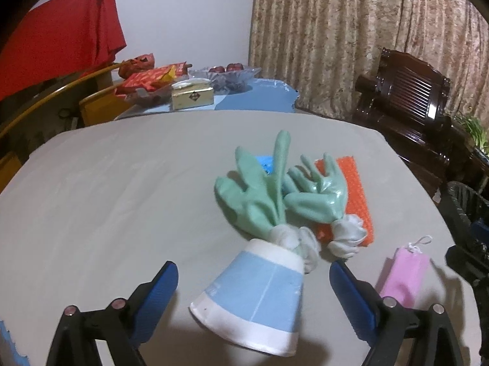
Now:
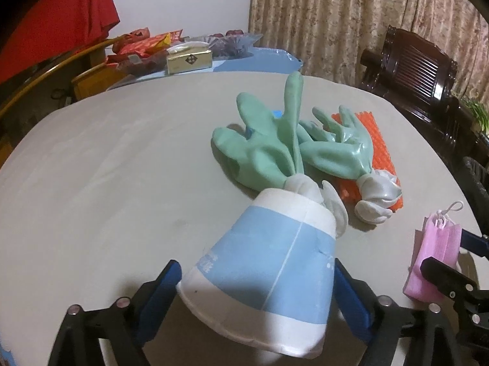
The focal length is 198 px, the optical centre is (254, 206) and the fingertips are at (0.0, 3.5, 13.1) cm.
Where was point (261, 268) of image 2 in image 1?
[250, 294]
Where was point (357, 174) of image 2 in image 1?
[330, 219]
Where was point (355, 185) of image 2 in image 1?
[329, 228]
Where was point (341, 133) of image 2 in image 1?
[321, 182]
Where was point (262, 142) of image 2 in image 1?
[254, 197]
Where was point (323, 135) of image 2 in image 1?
[306, 183]
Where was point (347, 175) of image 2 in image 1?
[322, 220]
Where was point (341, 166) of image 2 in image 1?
[317, 213]
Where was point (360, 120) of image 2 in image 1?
[340, 167]
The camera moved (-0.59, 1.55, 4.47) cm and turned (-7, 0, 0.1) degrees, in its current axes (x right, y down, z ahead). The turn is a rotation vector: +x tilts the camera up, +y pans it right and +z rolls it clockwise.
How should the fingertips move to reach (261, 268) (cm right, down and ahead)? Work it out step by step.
In image 1: (250, 294)
Lens distortion: small
With the camera's turn undone = (250, 294) rotated by (7, 0, -0.1) degrees = (250, 266)
Disparity in x = 250 − 261 = -11 px
Pixels from centre = 250 − 254 = -4 px
Depth = (focal length × move right − pixels from centre × move ahead) ÷ disparity = (198 × (-0.59) − (-4) × 4.47) ÷ (-11) = (-116.82 − (-17.88)) ÷ (-11) = -98.94 ÷ (-11) = 9.0 cm
Right of the camera = (x − centre x) × depth ÷ focal length = (261 − 254) × 9.0 ÷ 198 = 0.3 cm
Down from the camera = (y − centre y) × depth ÷ focal length = (268 − 206) × 9.0 ÷ 198 = 2.8 cm
From the fingertips = (right, down, depth) − fingertips = (0.3, 2.8, 9.0) − (0.0, 3.5, 13.1) = (0.3, -0.7, -4.1) cm
Is that point where the fingertips would close? maybe
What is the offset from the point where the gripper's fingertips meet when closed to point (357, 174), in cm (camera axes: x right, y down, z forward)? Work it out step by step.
In image 1: (330, 219)
Lens distortion: too large to triangulate
Depth ≈ 13.6 cm
Right of the camera ≈ 7.9 cm
Down from the camera ≈ -2.5 cm
From the fingertips = (right, down, depth) − fingertips = (7.9, -2.5, 13.6) − (0.0, 3.5, 13.1) = (7.9, -6.0, 0.5) cm
Is that point where the fingertips would close? no
